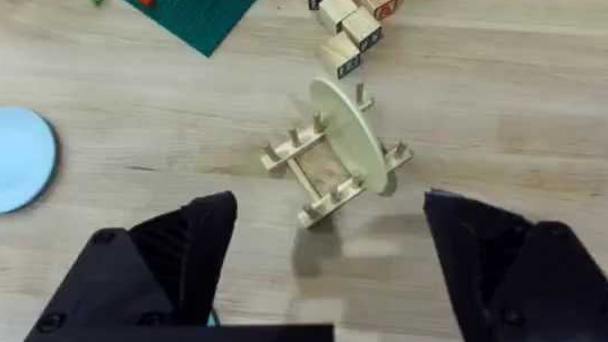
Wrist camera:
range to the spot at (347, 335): 38.7 cm.
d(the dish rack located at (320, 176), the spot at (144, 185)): 18.3 cm.
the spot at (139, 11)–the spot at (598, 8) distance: 50.4 cm.
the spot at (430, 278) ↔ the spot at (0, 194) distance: 44.7 cm.
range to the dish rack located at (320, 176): 42.0 cm.
